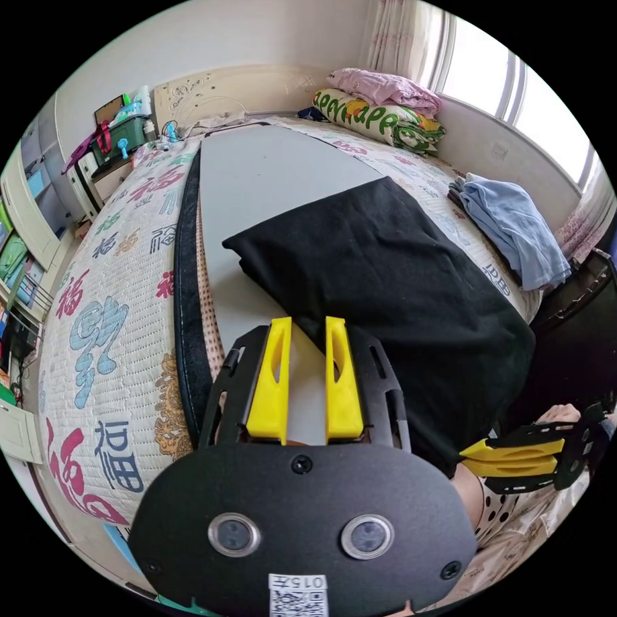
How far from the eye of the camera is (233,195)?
420 millimetres

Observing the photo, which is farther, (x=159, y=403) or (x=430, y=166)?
(x=430, y=166)

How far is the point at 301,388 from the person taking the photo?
219mm

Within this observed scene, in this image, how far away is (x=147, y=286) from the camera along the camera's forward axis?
0.962ft

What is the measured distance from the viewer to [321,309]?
246 millimetres

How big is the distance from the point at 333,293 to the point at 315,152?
0.770m

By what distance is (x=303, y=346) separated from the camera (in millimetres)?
244

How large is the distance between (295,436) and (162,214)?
24.42 inches

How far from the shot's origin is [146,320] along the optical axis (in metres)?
0.259

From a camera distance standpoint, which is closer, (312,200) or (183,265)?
(183,265)

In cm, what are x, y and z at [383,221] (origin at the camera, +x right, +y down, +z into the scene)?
(12.9, -15.1, 29.4)

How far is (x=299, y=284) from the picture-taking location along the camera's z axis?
25.3 cm

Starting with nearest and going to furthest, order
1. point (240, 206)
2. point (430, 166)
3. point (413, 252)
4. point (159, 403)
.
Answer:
point (159, 403)
point (413, 252)
point (240, 206)
point (430, 166)

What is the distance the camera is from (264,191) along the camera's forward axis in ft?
1.418

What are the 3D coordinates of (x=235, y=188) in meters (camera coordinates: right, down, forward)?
(-0.198, -0.333, 0.440)

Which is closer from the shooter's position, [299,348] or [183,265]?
[299,348]

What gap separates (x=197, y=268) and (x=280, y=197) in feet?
0.885

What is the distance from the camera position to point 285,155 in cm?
60.9

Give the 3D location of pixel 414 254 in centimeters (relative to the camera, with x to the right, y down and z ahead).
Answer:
(17.8, -9.3, 28.3)

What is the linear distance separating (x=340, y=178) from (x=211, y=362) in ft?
1.967

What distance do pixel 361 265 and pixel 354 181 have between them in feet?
1.372

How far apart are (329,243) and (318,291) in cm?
7.9

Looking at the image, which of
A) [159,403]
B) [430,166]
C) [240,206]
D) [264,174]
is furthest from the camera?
[430,166]
